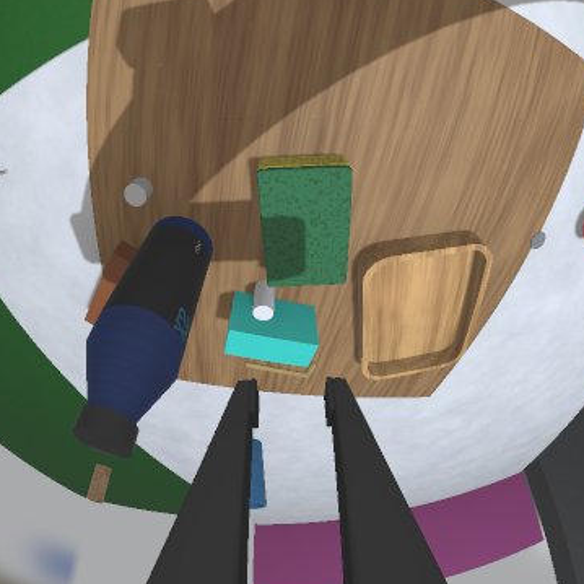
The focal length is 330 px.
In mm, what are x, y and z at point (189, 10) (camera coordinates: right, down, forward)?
(-62, -168, 139)

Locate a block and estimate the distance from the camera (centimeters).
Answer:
(274, 332), 25.6 centimeters

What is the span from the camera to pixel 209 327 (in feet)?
1.02

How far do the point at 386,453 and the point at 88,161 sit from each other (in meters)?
0.62

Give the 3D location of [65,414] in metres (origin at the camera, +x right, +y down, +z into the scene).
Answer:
(-1.577, 0.919, 1.852)

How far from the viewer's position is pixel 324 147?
20.3 cm

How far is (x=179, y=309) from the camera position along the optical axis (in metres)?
0.18

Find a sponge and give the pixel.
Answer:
(305, 218)

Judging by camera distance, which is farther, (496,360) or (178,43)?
(496,360)

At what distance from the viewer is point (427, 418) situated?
464 mm

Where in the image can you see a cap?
[264, 301]

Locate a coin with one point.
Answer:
[537,239]

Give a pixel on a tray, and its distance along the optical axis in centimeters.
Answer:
(418, 301), 29.2 centimeters

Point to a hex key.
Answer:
[282,371]

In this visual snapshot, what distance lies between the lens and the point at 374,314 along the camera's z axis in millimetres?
300

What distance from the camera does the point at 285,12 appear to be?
144 millimetres

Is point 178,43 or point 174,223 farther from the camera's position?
point 174,223

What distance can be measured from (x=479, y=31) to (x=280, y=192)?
0.18 m

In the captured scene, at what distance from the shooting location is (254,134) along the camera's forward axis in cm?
19.6

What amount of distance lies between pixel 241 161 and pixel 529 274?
303 millimetres

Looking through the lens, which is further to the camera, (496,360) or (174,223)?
(496,360)

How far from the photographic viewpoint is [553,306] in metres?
0.32

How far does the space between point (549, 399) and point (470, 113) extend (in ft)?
1.99
